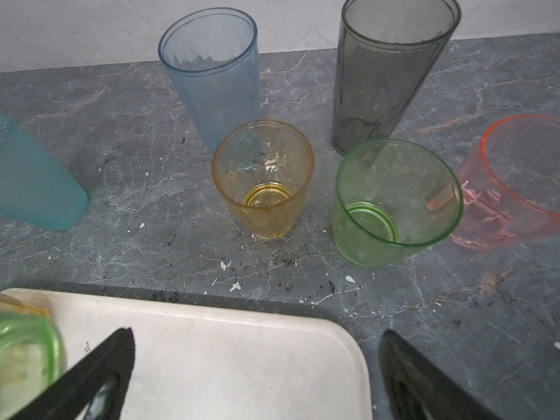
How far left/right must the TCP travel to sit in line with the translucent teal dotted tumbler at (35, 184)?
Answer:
It comes to 22 centimeters to the left.
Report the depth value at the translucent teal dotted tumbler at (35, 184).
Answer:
Its depth is about 25 centimeters.
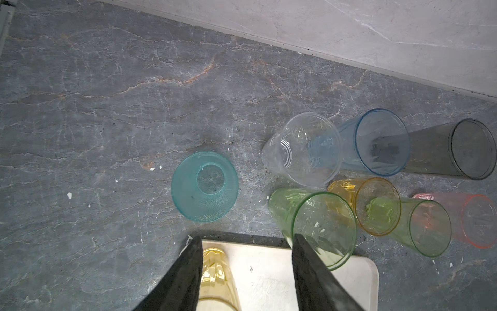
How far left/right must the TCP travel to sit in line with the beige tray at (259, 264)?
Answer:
It comes to 2 centimeters to the right.
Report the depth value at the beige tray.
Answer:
Its depth is about 32 centimeters.
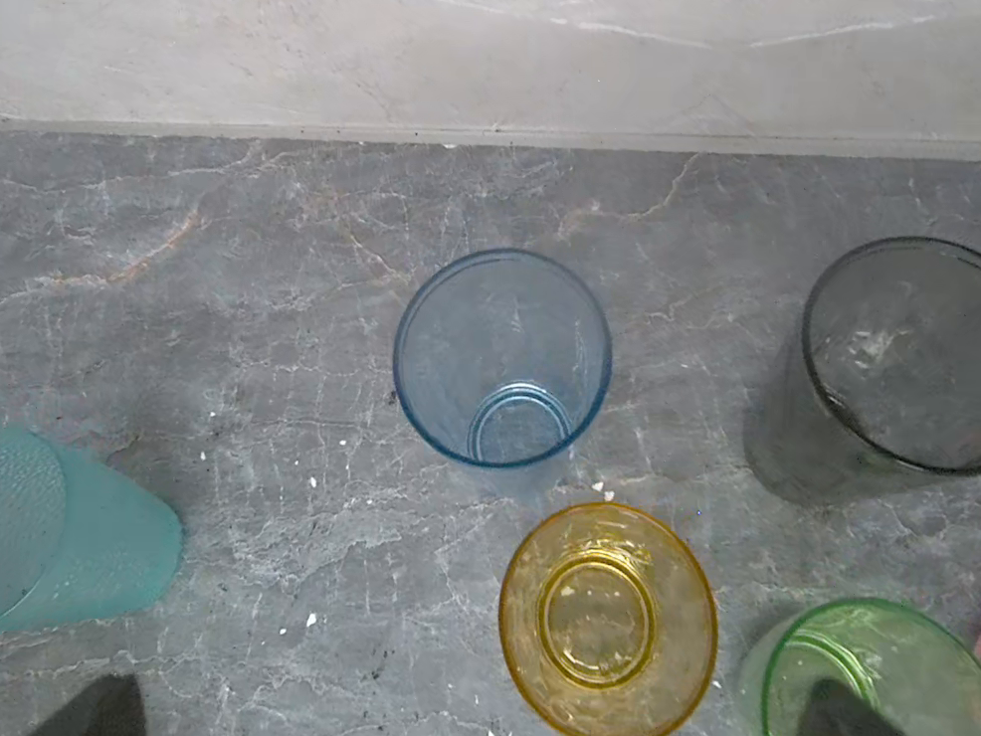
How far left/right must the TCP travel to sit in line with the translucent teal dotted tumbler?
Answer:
It comes to 19 centimeters to the left.
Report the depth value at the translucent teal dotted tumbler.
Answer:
Its depth is about 28 centimeters.
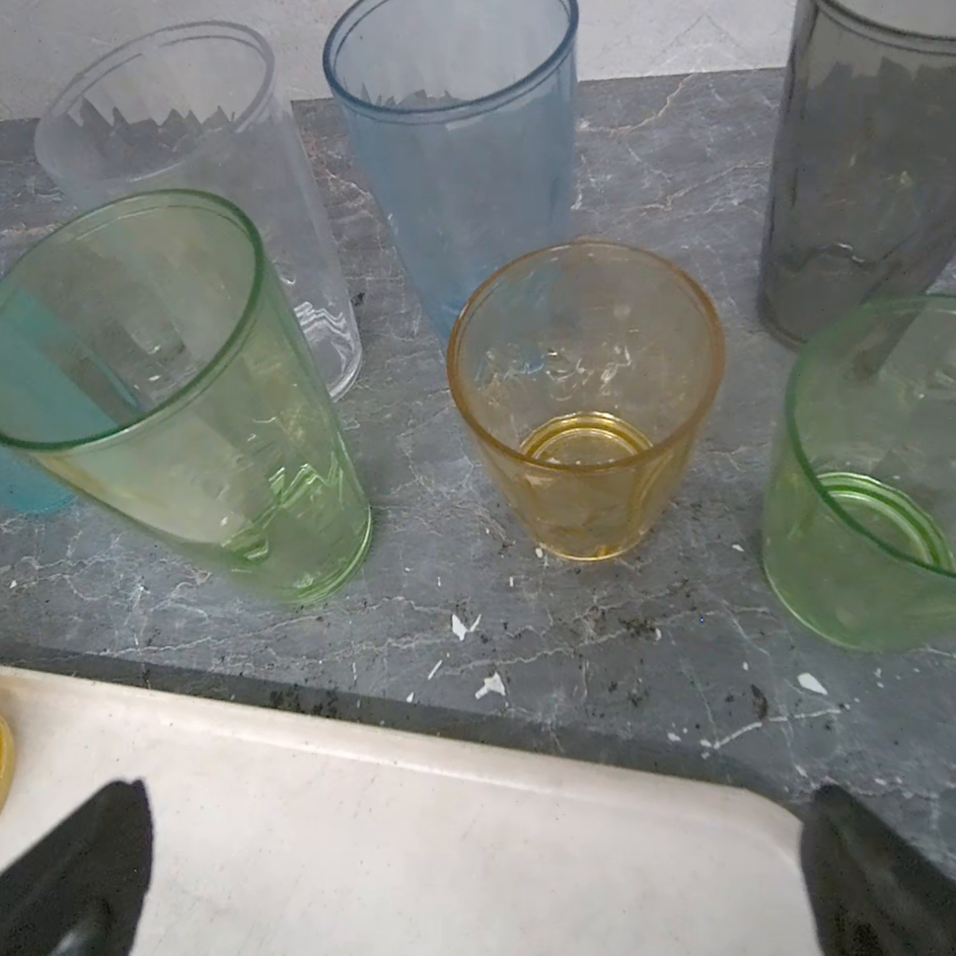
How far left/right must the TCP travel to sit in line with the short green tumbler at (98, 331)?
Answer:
It comes to 12 centimeters to the left.
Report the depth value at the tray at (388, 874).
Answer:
Its depth is about 22 centimeters.
